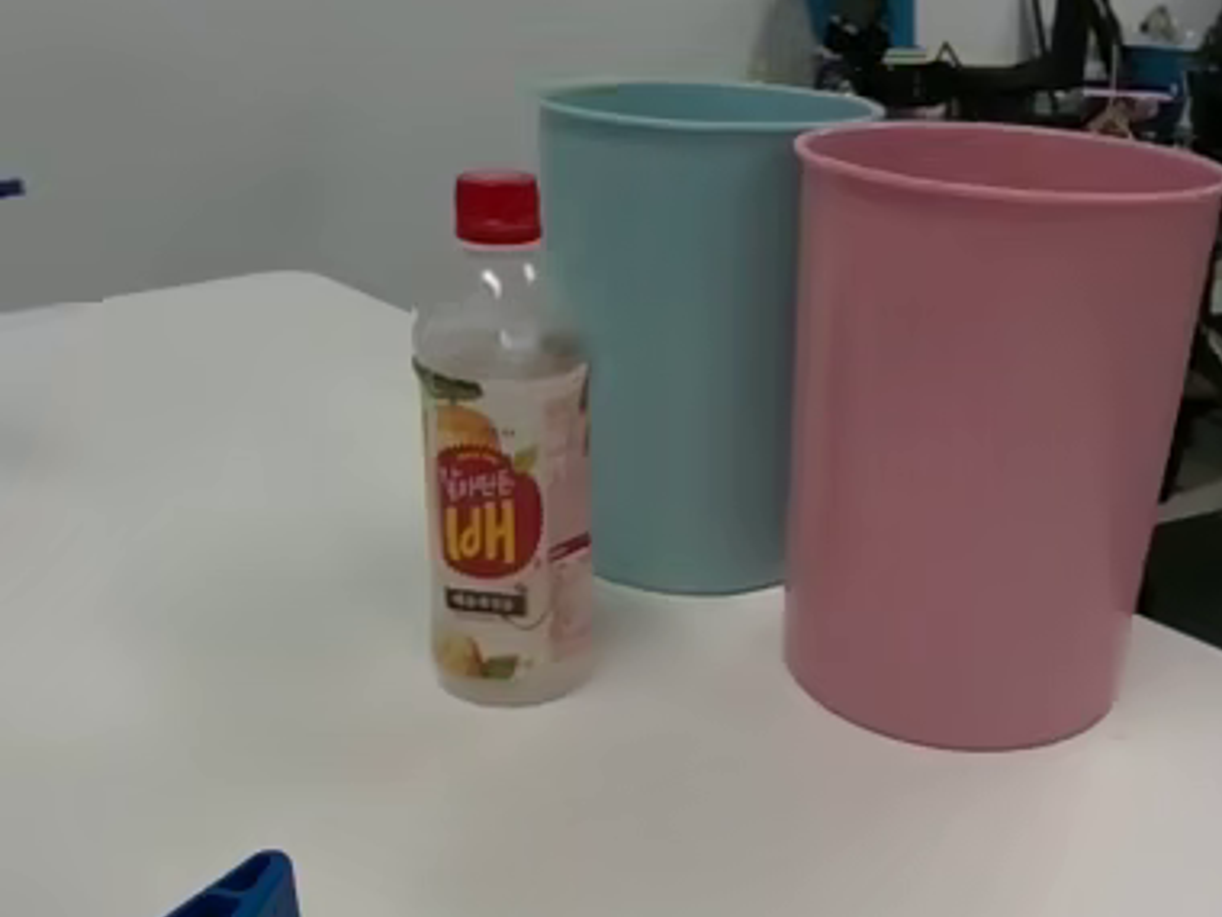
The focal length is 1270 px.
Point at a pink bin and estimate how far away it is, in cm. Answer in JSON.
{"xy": [988, 384], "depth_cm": 44.0}
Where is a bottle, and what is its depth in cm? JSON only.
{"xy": [506, 397], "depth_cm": 46.3}
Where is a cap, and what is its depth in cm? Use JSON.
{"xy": [480, 204], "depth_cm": 45.4}
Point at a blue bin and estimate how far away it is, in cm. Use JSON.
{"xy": [676, 239], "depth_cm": 53.7}
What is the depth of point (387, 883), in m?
0.422
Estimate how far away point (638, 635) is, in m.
0.577
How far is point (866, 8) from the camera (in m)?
1.139
